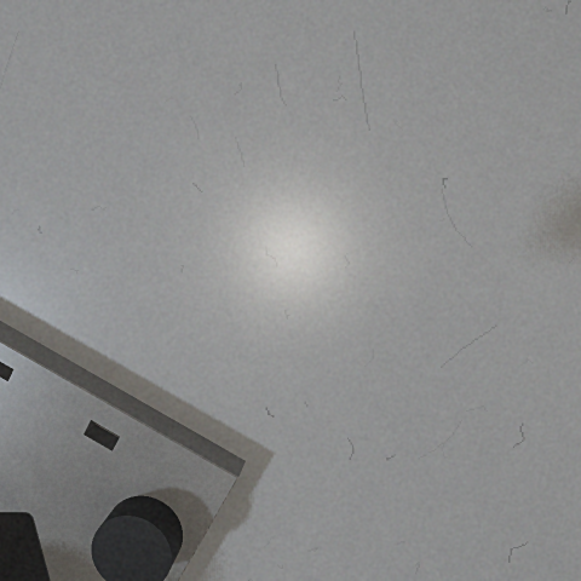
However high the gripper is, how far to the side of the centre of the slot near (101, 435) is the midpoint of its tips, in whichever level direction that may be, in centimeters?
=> ~10.0 centimetres
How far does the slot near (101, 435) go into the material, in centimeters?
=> ~1.1 centimetres
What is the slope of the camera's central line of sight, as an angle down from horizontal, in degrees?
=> ~78°
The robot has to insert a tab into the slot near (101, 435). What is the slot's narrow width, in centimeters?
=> ~0.7 centimetres
